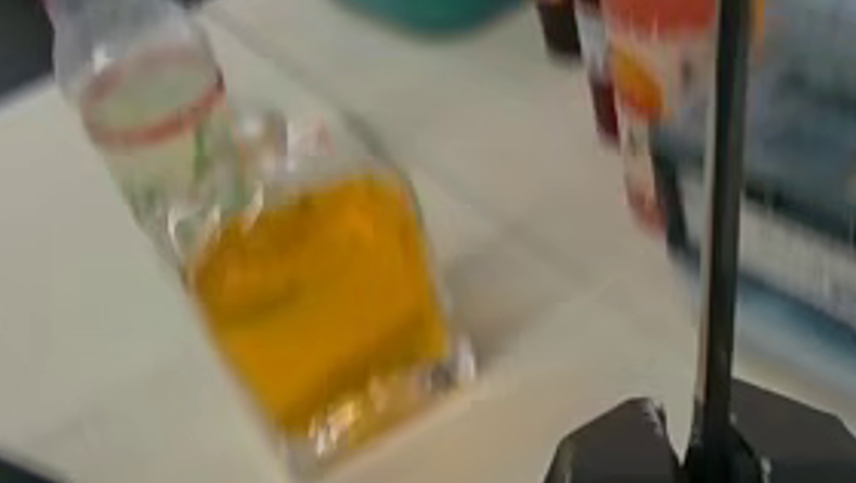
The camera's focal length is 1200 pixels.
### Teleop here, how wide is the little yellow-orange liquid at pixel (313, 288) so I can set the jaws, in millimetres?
81

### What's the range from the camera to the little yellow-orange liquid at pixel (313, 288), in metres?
0.429

